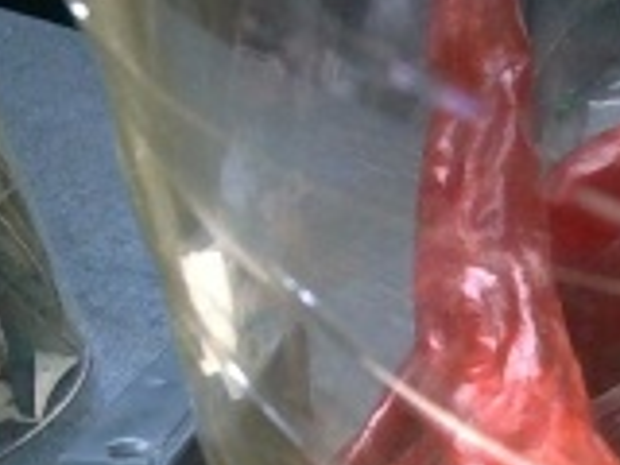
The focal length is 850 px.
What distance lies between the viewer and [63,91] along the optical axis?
35.3cm

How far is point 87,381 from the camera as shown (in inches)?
8.83

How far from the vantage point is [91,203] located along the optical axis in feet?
0.948

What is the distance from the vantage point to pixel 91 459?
7.2 centimetres

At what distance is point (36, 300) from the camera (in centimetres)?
21.0

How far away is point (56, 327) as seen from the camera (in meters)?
0.218

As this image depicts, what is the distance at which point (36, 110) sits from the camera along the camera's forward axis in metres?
0.344

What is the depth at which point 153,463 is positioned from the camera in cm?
7.1
